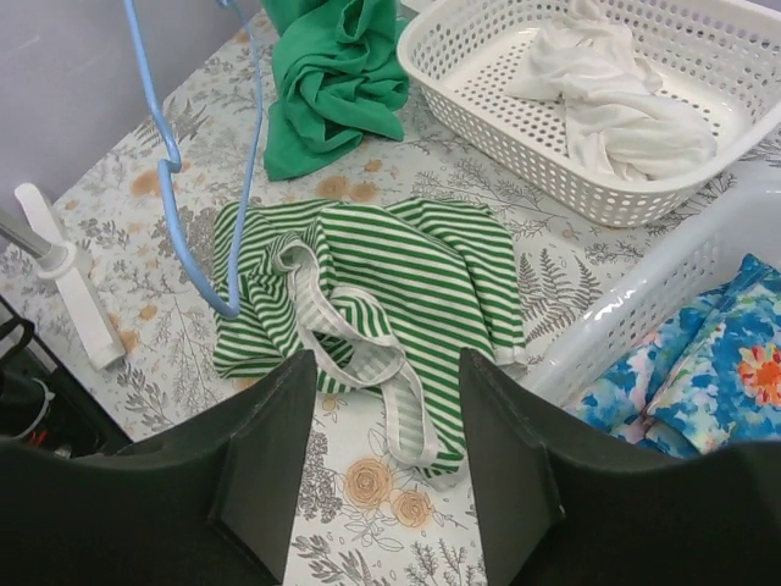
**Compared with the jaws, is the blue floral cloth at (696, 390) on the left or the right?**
Right, as far as I can tell.

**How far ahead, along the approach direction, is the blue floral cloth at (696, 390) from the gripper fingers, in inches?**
Around 2.6 in to go.

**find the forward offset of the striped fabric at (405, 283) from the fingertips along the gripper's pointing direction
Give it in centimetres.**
About 18.7 cm.

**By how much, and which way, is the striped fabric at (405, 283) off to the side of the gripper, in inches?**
About 0.5 in right.

